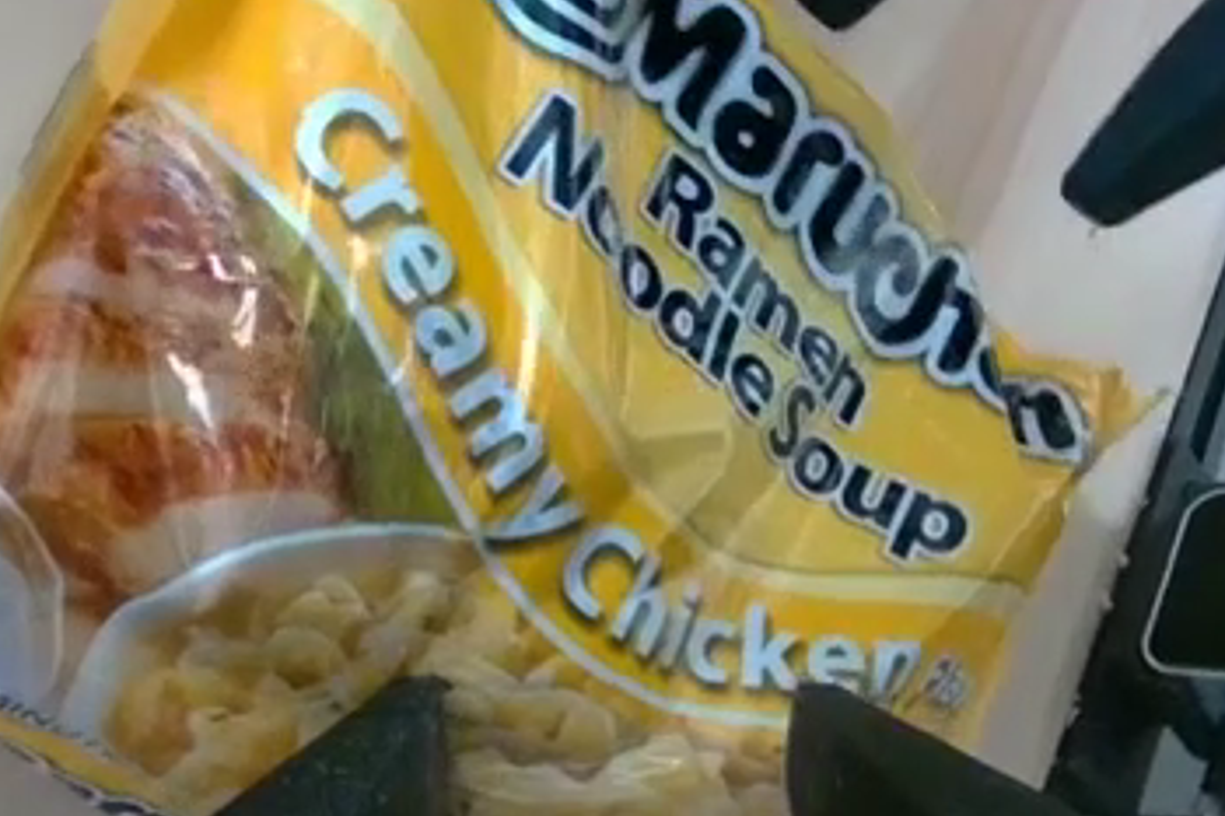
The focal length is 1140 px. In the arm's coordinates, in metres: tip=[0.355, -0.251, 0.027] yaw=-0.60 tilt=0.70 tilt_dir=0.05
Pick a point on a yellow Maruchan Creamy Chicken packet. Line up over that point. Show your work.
Yellow Maruchan Creamy Chicken packet: pixel (537, 418)
Going straight down, the gripper lands at: (609, 729)
Error right in the image ~ -0.012 m
Error up in the image ~ 0.028 m
Image right, in the arm's axes = (cos(yaw), sin(yaw)) = (cos(-0.60), sin(-0.60)) = (0.825, -0.565)
Image up, in the arm's axes = (-sin(yaw), cos(yaw)) = (0.565, 0.825)
Move = error right * image right + error up * image up = -0.012 * (0.825, -0.565) + 0.028 * (0.565, 0.825) = (0.006, 0.030) m
Target = tip + move = (0.355, -0.251) + (0.006, 0.030) = (0.361, -0.221) m
Length of the move = sqrt(0.006**2 + 0.030**2) = 0.031 m
Lined up already (within 0.02 m)? 0.031 >= 0.02, so no
